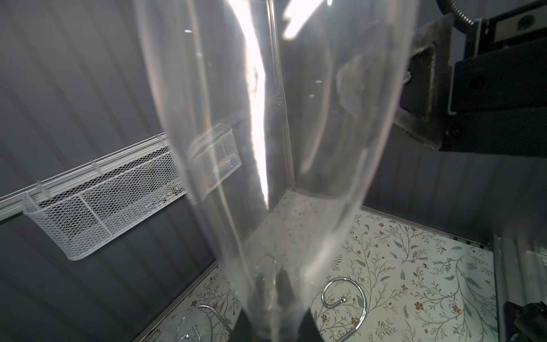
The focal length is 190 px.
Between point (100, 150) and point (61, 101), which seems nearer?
point (61, 101)

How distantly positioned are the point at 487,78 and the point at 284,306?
15.1 centimetres

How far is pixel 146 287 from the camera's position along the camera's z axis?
22.52 inches

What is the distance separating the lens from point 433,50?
107 millimetres

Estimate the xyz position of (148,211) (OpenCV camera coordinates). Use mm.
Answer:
(-273, 81, 416)

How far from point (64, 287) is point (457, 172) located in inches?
41.90

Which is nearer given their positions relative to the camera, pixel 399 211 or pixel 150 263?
pixel 150 263

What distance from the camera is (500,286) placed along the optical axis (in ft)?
1.553

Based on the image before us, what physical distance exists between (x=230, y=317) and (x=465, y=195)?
784 millimetres

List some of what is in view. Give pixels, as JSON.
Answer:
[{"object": "wine glass rack", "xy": [342, 300]}]

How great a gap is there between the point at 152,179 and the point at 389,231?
2.424 feet

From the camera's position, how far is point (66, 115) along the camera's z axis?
1.260 ft

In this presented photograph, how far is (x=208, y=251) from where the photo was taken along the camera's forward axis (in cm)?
71.9

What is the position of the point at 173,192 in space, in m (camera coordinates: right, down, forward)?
(-0.237, 0.048, 0.454)

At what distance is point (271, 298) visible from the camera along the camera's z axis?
0.082 meters

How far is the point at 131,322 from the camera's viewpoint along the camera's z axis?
21.94 inches

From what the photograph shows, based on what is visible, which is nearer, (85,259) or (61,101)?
(61,101)

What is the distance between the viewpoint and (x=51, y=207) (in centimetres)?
30.9
